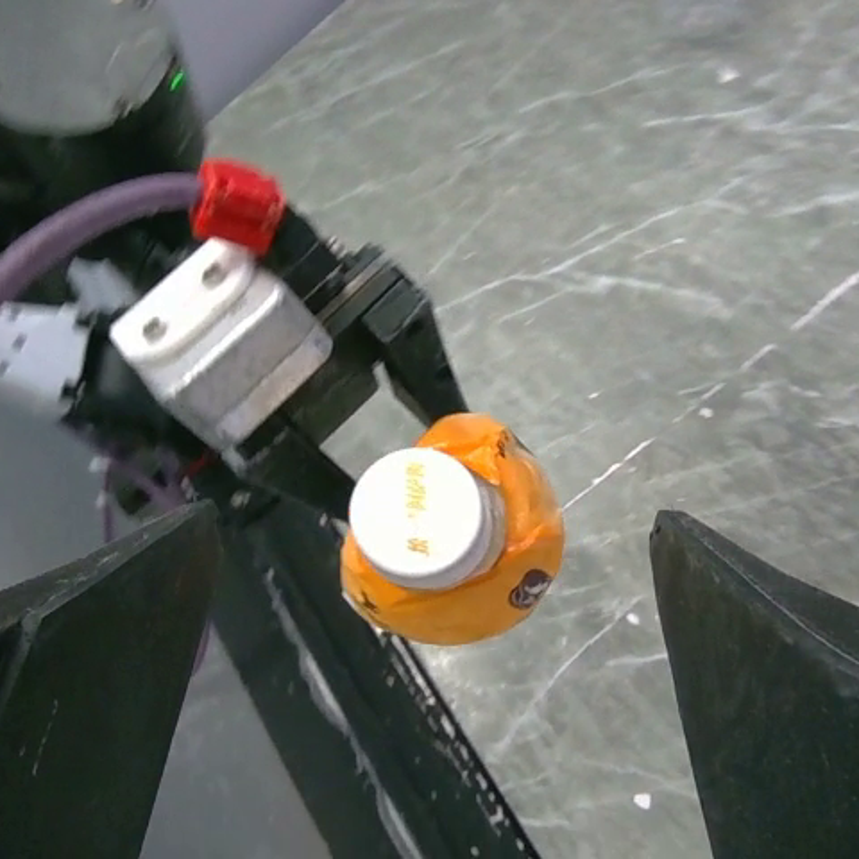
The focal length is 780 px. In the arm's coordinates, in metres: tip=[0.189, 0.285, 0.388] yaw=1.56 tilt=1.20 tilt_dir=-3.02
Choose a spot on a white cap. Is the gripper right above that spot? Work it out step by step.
White cap: at (423, 510)
Spot straight below the gripper: (512, 559)
Offset right in the image: about -0.011 m
Offset up in the image: about 0.008 m
Image right, in the arm's axes = (cos(yaw), sin(yaw)) = (cos(1.56), sin(1.56)) = (0.011, 1.000)
Image up, in the arm's axes = (-sin(yaw), cos(yaw)) = (-1.000, 0.011)
Move = offset right * image right + offset up * image up = -0.011 * (0.011, 1.000) + 0.008 * (-1.000, 0.011) = (-0.008, -0.011) m
Goal = tip + move = (0.189, 0.285) + (-0.008, -0.011) = (0.181, 0.274) m
Length of the move = sqrt((-0.008)^2 + (-0.011)^2) = 0.014 m
Lined up (within 0.02 m)? 0.014 < 0.02, so yes
